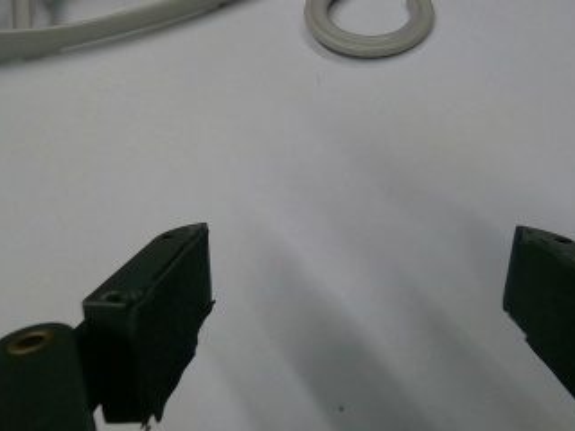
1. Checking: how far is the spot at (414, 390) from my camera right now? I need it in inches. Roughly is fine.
~5 inches
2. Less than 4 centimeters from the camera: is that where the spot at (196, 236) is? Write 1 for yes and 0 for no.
0
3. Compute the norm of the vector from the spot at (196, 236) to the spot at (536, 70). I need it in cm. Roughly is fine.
~17 centimeters
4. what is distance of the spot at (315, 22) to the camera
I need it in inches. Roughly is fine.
~8 inches
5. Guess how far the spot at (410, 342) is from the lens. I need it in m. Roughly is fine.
~0.12 meters
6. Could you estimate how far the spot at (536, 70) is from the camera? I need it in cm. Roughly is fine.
~17 centimeters
